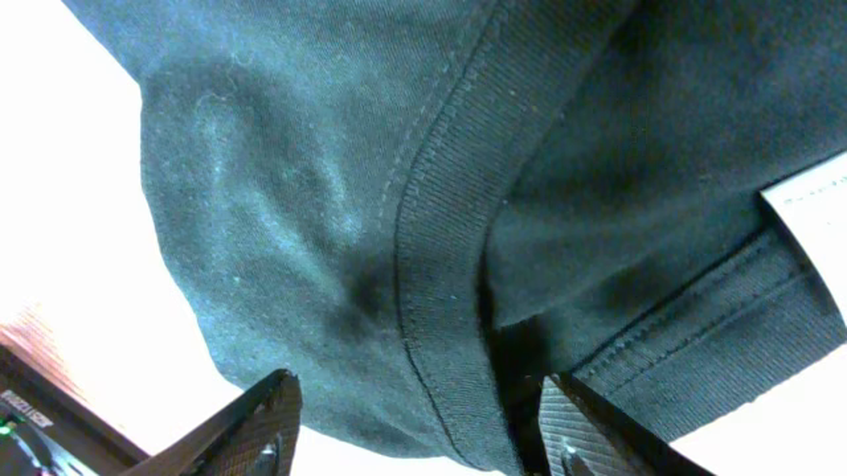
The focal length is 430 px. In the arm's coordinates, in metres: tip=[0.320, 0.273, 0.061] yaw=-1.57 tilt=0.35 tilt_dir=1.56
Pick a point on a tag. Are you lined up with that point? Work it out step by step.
Tag: at (807, 198)
Spot straight below the gripper: (486, 259)
Offset right in the image: about 0.071 m
Offset up in the image: about 0.043 m
Image right, in the arm's axes = (cos(yaw), sin(yaw)) = (cos(-1.57), sin(-1.57)) = (0.001, -1.000)
Image up, in the arm's axes = (-sin(yaw), cos(yaw)) = (1.000, 0.001)
Move = offset right * image right + offset up * image up = 0.071 * (0.001, -1.000) + 0.043 * (1.000, 0.001) = (0.043, -0.071) m
Target = tip + move = (0.320, 0.273) + (0.043, -0.071) = (0.363, 0.202) m
Length of the move = sqrt(0.043^2 + (-0.071)^2) = 0.083 m
Lined up (within 0.02 m)? 0.083 >= 0.02, so no
